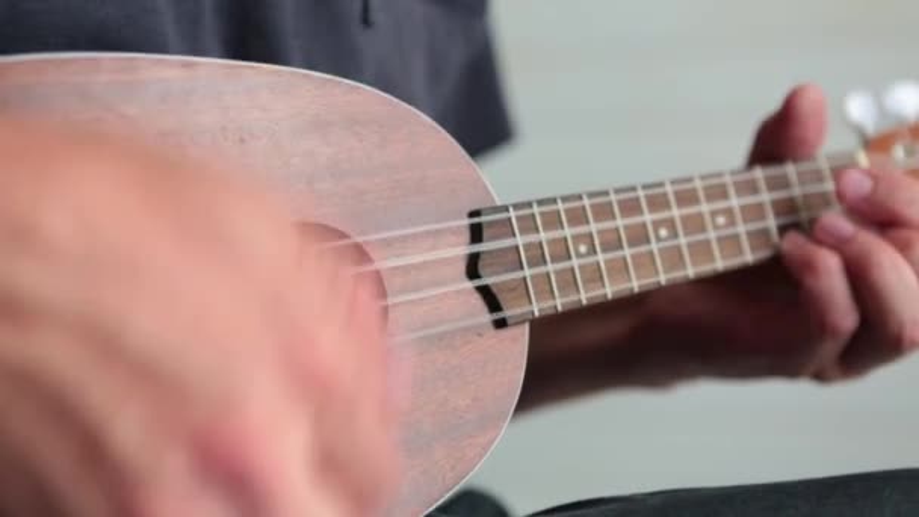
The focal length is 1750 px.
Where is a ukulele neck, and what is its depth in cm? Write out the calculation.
Pixel: (641, 235)
Endpoints: (472, 277), (865, 165)
Size in the image = √((865 - 472)² + (277 - 165)²) = 409 px
True size ≈ 19.1 cm
Depth = focal length × true size / size in the image = 1750 × 19.1 / 409 = 81.7 cm
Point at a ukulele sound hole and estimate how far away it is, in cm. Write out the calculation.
Pixel: (346, 254)
Endpoints: (300, 222), (387, 309)
Size in the image = √((387 - 300)² + (309 - 222)²) = 123 px
True size ≈ 5.0 cm
Depth = focal length × true size / size in the image = 1750 × 5.0 / 123 = 71.1 cm
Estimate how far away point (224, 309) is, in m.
0.520
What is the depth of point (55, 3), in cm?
69.8
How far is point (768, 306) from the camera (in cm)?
91.7
